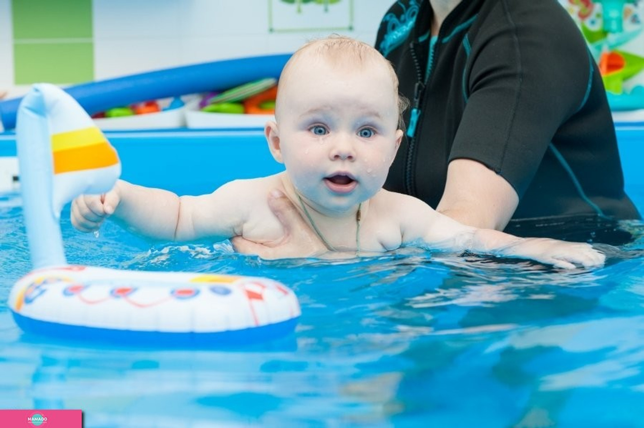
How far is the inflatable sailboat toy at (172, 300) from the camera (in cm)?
102.6
